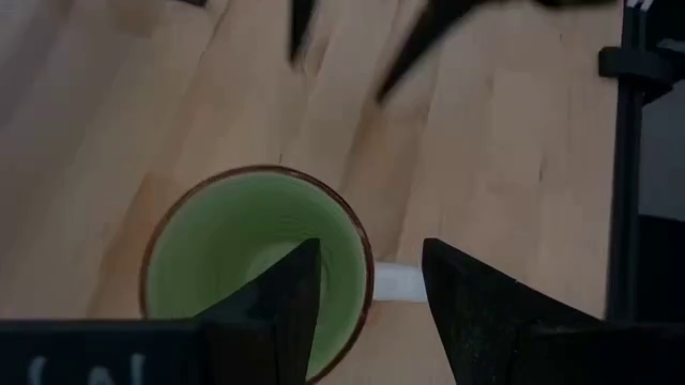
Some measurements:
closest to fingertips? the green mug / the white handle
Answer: the green mug
